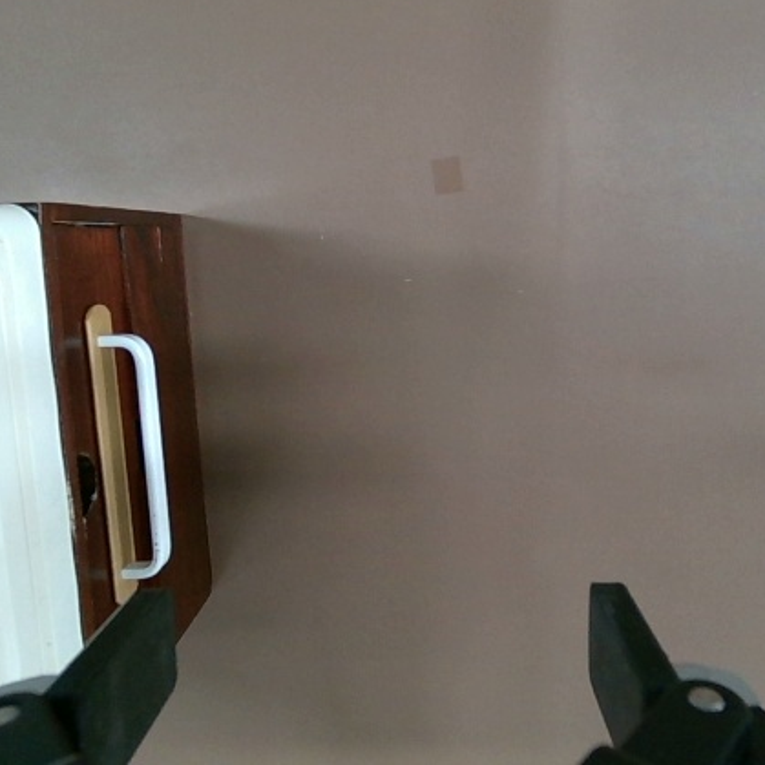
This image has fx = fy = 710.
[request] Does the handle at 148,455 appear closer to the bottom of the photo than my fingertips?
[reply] no
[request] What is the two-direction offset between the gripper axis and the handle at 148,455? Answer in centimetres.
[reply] 17.7 centimetres to the left and 8.0 centimetres down
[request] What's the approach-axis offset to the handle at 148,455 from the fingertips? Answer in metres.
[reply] 0.310 metres
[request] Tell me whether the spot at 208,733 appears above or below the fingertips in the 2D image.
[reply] below
